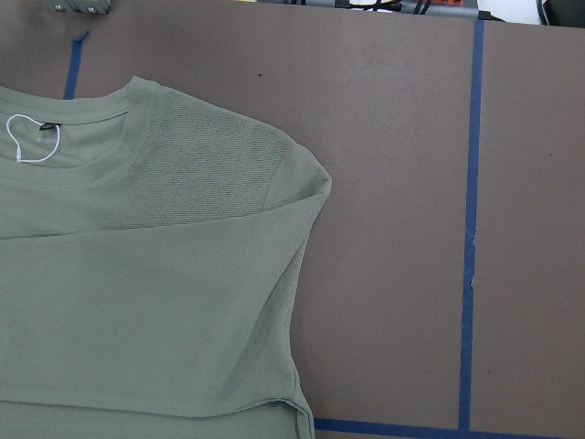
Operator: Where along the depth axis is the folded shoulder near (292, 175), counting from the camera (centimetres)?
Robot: 40.4 centimetres
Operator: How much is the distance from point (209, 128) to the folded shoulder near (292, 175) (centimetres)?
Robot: 9.3 centimetres
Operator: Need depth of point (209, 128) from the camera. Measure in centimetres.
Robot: 41.1 centimetres
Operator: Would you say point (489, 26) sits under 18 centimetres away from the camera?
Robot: Nope
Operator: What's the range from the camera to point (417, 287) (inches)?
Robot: 15.4 inches
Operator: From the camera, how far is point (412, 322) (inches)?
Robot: 15.2 inches
